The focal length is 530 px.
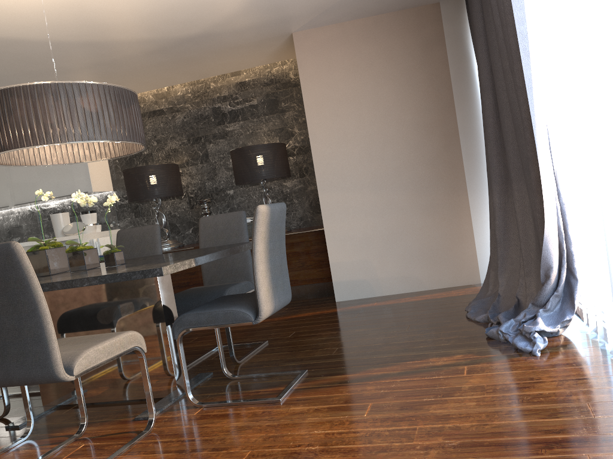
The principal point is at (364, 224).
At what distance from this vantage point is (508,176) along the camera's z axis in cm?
366

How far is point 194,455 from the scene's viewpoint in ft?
6.98

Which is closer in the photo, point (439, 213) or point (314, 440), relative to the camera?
point (314, 440)

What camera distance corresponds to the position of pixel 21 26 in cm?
375

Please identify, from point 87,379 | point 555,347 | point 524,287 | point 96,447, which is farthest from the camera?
point 524,287

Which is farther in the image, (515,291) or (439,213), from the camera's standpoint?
(439,213)

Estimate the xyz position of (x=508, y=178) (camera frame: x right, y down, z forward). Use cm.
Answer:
(100, -31, 366)

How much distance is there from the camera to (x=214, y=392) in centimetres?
286

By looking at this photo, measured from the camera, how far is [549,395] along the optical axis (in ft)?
7.12

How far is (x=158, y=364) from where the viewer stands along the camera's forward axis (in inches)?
112

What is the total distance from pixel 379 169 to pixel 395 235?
2.03ft

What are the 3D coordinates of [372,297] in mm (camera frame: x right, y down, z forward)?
(75, 674, 4851)

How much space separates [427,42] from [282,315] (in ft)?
8.94

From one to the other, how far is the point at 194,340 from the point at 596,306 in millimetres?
3022

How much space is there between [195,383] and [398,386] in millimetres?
1246

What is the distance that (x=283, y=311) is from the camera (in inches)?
191

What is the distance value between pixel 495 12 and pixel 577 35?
35.0 inches

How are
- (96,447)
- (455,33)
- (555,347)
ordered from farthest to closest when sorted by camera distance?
(455,33), (555,347), (96,447)

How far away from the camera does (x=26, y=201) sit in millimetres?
6295

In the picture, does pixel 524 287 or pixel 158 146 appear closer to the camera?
pixel 524 287

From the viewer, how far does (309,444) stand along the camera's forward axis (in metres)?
2.06

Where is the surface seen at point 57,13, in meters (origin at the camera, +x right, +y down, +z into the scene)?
(-2.11, -1.45, 3.63)

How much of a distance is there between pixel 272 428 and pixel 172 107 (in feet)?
15.9
